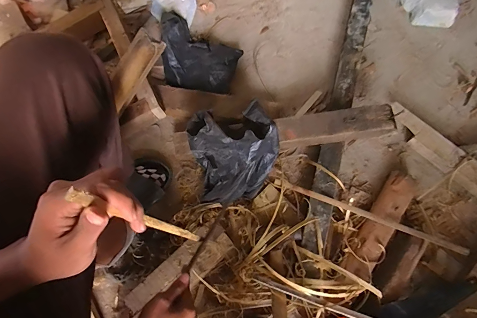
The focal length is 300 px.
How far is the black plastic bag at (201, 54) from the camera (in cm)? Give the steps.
Opposite edges: (162, 53), (243, 53)
Real size ≈ 22.0 cm
Apparent size = 243 − 162 = 81 px
Depth = focal length × real size / apparent size = 300 × 22.0 / 81 = 81.5 cm
